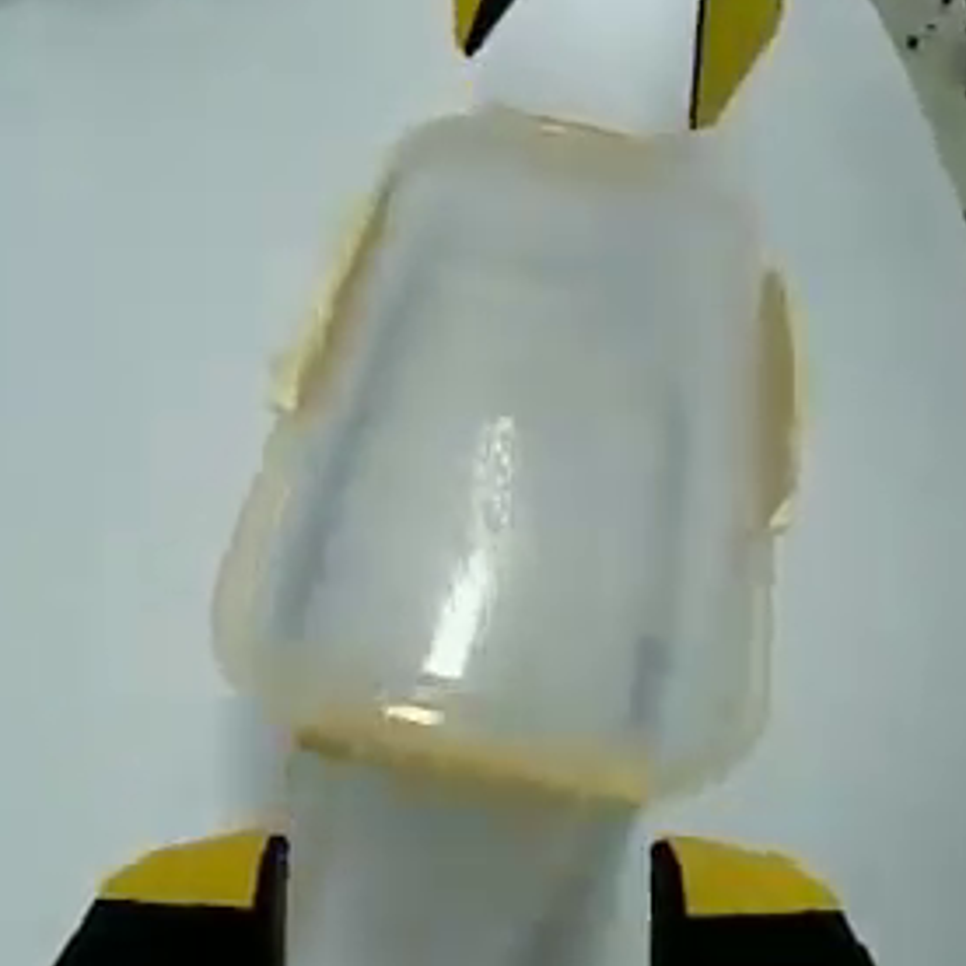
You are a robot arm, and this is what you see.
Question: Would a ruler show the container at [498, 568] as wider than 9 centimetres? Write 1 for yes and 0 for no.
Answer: 1

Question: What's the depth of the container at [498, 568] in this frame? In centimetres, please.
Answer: 21.5 centimetres

